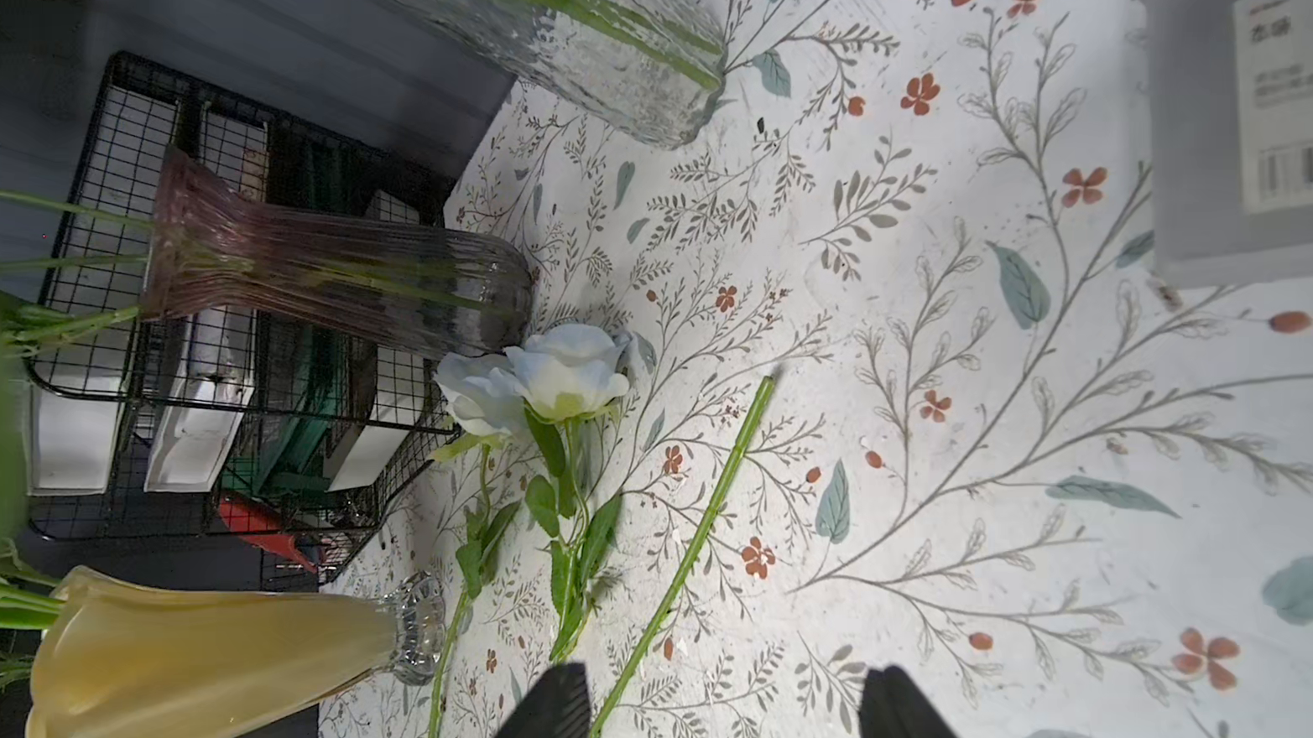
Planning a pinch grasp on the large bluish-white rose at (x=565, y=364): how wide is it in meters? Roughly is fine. 0.06 m.
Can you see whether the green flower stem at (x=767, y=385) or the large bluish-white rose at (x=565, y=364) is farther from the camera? The large bluish-white rose.
